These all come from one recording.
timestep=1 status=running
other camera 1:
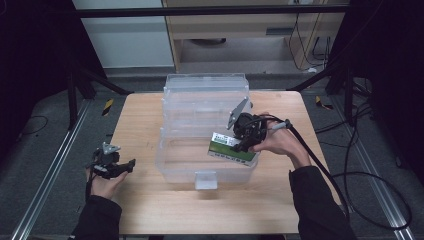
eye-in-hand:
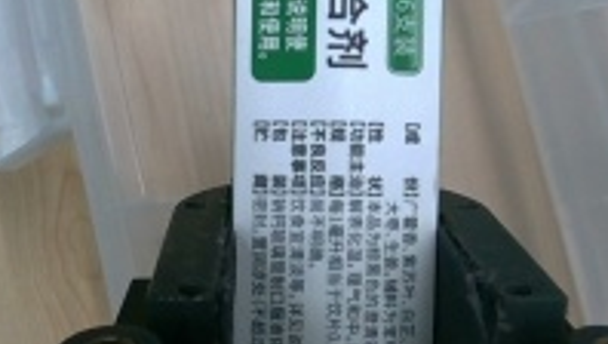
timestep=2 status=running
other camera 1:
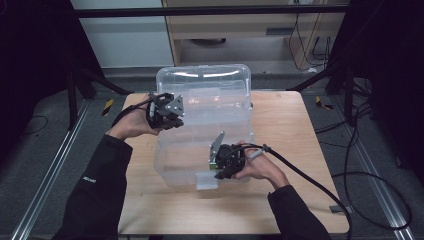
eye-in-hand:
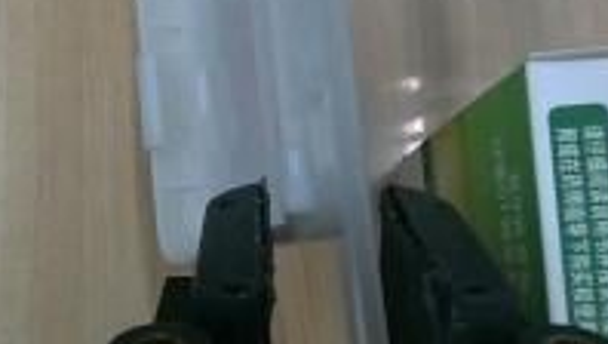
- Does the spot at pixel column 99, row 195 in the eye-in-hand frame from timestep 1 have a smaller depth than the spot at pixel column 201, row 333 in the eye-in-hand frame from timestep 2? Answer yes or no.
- No.
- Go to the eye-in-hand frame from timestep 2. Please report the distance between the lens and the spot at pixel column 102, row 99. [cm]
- About 19.2 cm.
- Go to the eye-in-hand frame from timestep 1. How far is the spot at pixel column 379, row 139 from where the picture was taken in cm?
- About 9.2 cm.
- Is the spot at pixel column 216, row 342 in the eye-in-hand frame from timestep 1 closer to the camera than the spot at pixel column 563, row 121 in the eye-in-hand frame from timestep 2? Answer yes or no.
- Yes.
